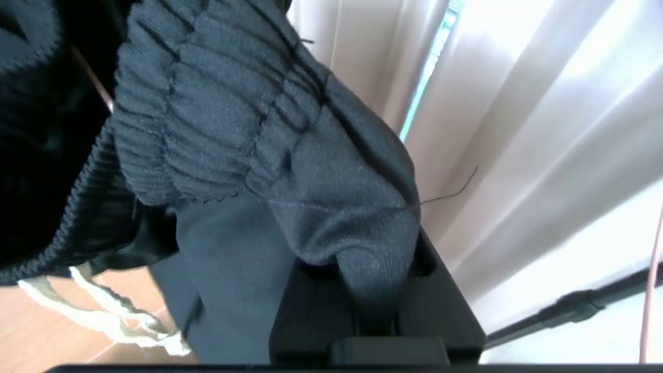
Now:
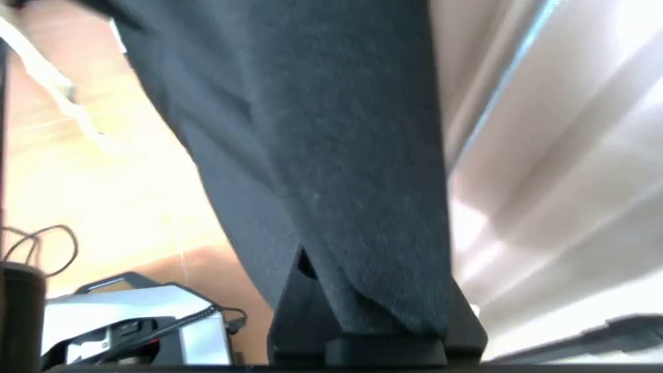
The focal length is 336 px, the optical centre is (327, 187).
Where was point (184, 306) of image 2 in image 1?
out of view
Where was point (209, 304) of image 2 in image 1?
out of view
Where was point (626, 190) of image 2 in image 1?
[532, 174]
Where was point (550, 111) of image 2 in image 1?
[462, 120]
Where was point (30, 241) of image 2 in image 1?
out of view
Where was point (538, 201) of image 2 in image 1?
[468, 196]
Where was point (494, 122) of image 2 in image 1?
[417, 135]
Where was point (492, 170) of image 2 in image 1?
[423, 173]
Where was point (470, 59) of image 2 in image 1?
[382, 80]
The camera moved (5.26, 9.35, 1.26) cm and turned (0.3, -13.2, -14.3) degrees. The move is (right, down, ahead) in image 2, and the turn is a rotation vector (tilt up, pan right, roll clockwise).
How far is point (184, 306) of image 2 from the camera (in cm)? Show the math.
Same point in image 1: out of view, so can't triangulate
Estimated depth: about 92.6 cm
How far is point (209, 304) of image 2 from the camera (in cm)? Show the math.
Same point in image 1: out of view, so can't triangulate
Estimated depth: about 92.4 cm
